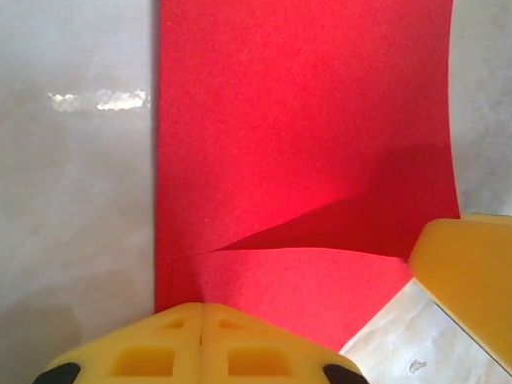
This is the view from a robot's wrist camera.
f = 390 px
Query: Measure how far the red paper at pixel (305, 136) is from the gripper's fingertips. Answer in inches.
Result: 2.1 inches.
